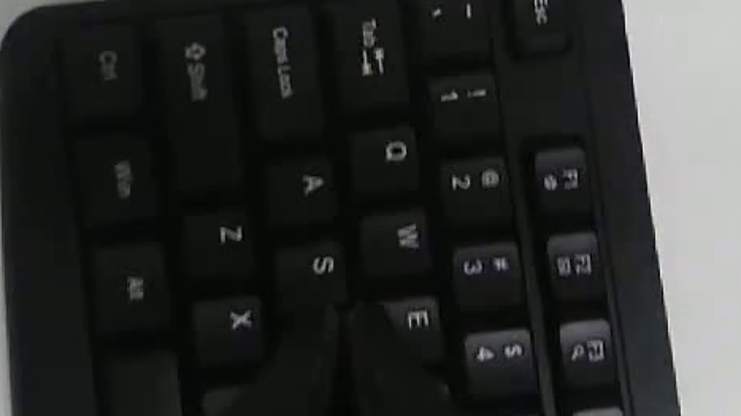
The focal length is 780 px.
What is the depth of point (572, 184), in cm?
17.0
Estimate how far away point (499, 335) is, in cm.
16.8
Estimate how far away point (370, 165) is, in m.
0.169
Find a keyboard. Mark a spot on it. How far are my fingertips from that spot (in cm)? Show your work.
Where the fingertips would meet: pixel (342, 403), depth ≈ 12.0 cm
Keyboard: pixel (408, 140), depth ≈ 16.9 cm
Forward = object depth - fingertip depth = 16.9 - 12.0 = 4.9 cm
Right of the fingertips ≈ 1.5 cm
Down from the fingertips ≈ -4.3 cm
Total distance = sqrt(forward^2 + right^2 + down^2) = sqrt(4.9^2 + 1.5^2 + (-4.3)^2) = 6.7 cm
